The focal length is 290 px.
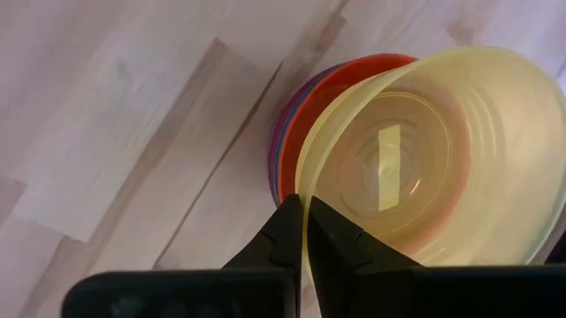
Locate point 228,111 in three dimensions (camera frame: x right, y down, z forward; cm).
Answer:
(-3.6, -3.2, 19.2)

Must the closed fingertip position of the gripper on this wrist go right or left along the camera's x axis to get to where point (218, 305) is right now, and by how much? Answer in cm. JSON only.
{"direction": "left", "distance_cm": 1.8}

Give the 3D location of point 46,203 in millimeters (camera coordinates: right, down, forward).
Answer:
(-143, 27, 173)

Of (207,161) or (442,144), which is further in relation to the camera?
(207,161)

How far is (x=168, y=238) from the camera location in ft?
0.647

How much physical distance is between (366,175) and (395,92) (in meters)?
0.039

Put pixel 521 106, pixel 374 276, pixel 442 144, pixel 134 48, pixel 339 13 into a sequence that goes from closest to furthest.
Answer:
pixel 374 276
pixel 521 106
pixel 442 144
pixel 134 48
pixel 339 13

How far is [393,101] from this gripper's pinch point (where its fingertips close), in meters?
0.063

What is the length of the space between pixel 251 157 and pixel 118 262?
113mm

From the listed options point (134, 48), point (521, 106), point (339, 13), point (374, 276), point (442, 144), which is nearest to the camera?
point (374, 276)

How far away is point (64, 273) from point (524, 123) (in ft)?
0.878

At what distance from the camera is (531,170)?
0.406 ft

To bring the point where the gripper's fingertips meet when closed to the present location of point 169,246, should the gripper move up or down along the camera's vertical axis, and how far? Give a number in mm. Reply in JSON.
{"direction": "down", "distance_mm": 41}

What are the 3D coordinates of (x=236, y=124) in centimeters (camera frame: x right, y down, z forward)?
(-3.1, -2.3, 19.4)

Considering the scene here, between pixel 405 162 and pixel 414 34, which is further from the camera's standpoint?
pixel 414 34

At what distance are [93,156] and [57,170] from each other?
0.022m

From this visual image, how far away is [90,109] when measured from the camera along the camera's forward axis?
169 millimetres

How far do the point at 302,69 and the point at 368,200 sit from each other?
4.19 inches

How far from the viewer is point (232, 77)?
0.188 meters

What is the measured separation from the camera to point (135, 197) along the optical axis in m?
0.186

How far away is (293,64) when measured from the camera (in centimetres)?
19.8

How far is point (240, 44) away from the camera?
0.610 ft

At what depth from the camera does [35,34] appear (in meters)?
0.156

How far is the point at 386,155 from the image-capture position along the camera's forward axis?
137 millimetres

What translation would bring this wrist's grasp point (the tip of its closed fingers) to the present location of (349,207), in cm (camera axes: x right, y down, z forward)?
(2.1, 0.4, 2.7)

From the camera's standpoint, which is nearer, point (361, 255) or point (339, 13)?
point (361, 255)

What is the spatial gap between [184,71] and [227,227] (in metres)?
0.110
